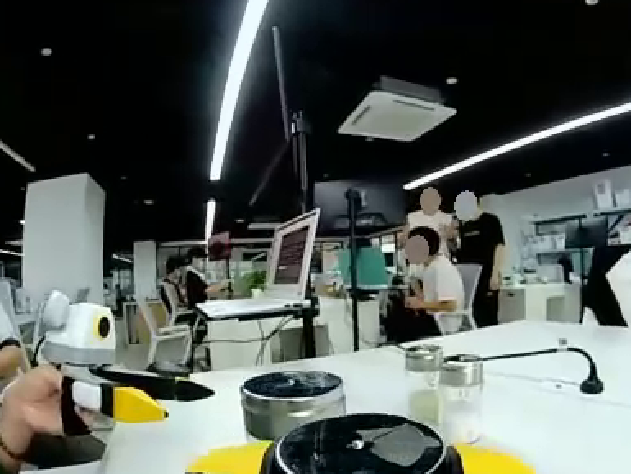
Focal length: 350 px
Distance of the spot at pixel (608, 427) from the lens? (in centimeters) Approx. 22.3 centimeters
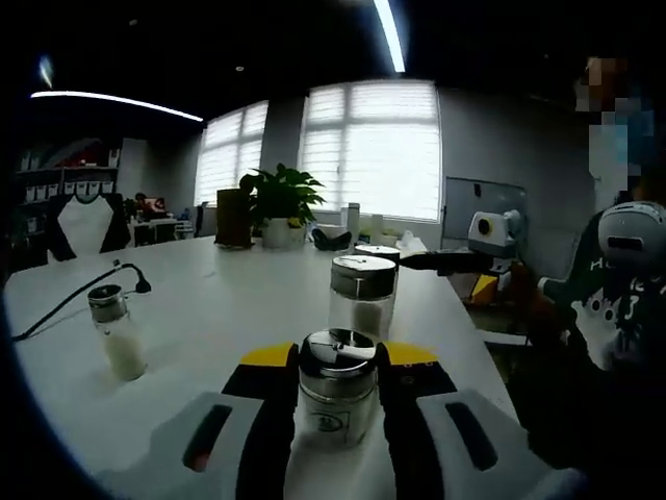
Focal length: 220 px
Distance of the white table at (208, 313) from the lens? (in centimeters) Approx. 29.0 centimeters
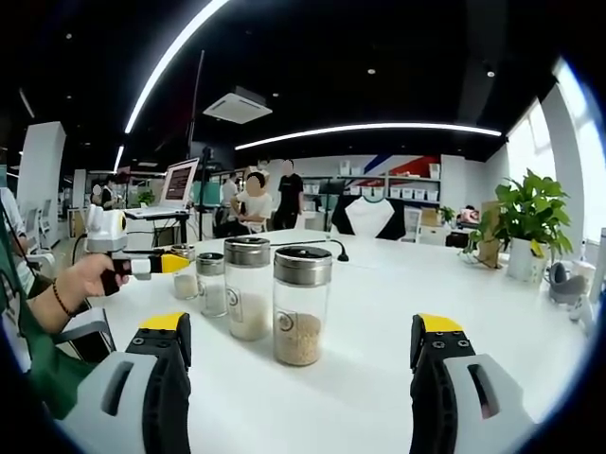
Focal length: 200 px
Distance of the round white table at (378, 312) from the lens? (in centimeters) Approx. 28.7 centimeters
